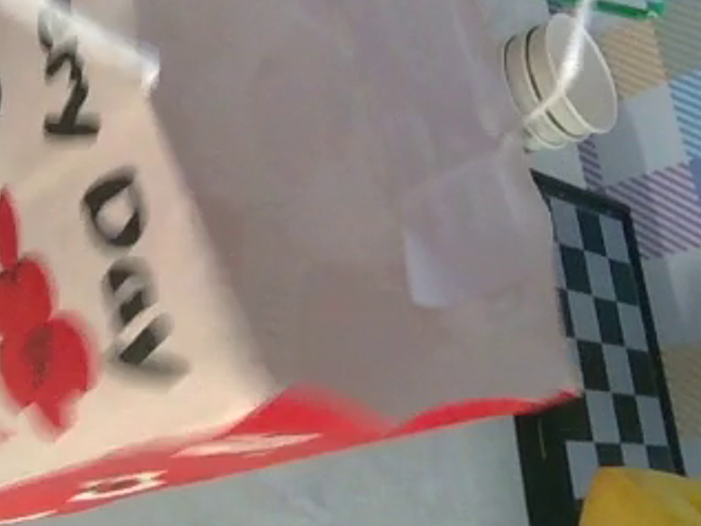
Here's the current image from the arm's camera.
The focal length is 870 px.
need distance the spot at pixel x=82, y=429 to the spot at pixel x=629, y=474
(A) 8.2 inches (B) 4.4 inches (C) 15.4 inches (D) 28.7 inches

(B) 4.4 inches

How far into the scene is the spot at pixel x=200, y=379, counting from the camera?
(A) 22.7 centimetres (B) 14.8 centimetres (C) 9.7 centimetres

(B) 14.8 centimetres

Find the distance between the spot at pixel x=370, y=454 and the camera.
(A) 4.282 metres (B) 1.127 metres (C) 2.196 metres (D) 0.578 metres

(D) 0.578 metres

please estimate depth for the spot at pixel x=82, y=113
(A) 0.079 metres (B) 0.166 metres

(B) 0.166 metres

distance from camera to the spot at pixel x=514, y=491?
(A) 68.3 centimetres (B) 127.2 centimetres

(A) 68.3 centimetres

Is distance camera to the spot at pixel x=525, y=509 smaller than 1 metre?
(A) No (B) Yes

(B) Yes

